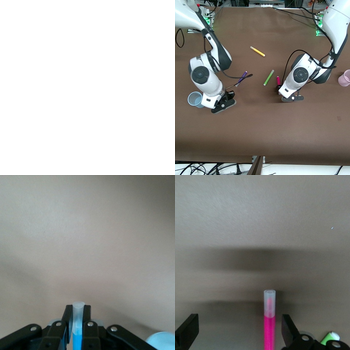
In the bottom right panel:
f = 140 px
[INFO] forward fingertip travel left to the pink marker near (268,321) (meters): 0.030
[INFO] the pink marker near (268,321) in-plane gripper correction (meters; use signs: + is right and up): 0.037, -0.020
